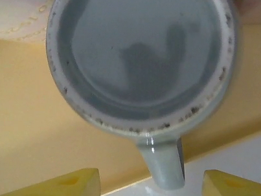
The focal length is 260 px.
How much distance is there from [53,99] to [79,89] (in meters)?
0.12

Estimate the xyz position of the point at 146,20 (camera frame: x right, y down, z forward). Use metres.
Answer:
(0.004, -0.022, 0.070)

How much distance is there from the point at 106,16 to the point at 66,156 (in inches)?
5.48

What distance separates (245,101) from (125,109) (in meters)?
0.12

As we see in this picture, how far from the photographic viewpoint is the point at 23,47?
0.605 ft

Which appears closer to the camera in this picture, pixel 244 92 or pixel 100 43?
pixel 100 43

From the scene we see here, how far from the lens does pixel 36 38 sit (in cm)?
14.3

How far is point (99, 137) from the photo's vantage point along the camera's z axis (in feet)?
0.60

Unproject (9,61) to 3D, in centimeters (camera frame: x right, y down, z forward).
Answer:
(-8.7, -2.7, 18.8)

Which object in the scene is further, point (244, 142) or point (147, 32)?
point (244, 142)

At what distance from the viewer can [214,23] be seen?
6.5 centimetres

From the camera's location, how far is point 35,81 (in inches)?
7.33

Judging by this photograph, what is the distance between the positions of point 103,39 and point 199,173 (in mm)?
135

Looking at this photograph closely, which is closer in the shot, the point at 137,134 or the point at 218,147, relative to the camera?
the point at 137,134

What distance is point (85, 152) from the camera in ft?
0.61

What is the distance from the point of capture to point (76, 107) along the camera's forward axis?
0.247ft

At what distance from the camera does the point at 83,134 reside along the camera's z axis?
7.25 inches
